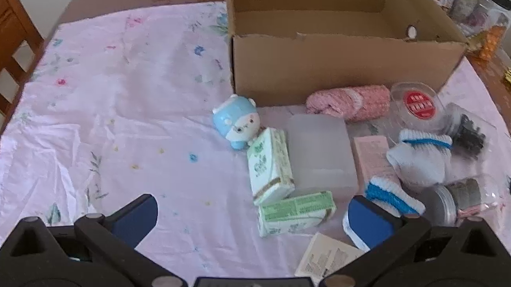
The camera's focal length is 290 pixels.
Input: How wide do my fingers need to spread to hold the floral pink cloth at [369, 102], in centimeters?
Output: Around 3.4 cm, I'd say.
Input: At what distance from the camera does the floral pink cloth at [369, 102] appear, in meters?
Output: Its depth is about 0.292 m.
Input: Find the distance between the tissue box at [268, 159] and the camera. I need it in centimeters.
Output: I'd estimate 26.5 cm.
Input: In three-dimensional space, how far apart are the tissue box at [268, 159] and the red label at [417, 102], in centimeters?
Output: Best guess: 19.6 cm.
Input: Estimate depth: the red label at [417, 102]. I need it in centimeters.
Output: About 31.0 cm.
